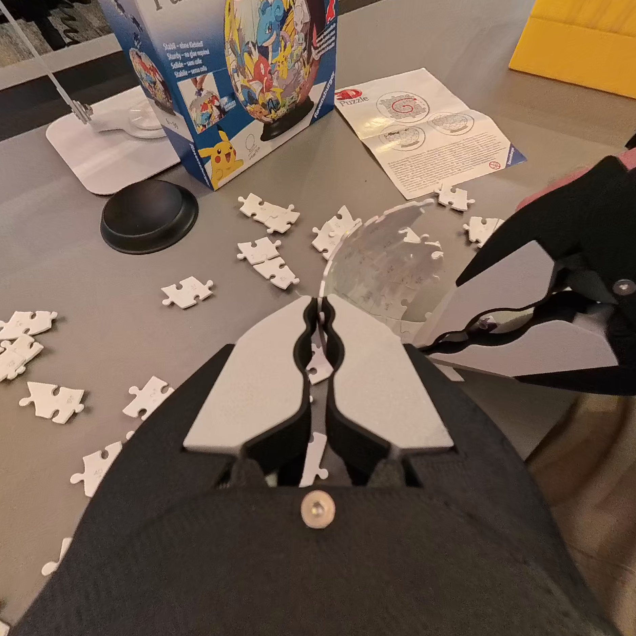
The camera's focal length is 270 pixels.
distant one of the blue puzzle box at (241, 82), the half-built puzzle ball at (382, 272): the blue puzzle box
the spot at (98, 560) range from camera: 0.046 meters
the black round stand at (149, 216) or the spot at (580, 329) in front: the spot at (580, 329)
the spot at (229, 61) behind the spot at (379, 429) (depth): 0.153 meters
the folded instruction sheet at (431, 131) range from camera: 0.313 meters
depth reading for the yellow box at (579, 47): 0.323 meters
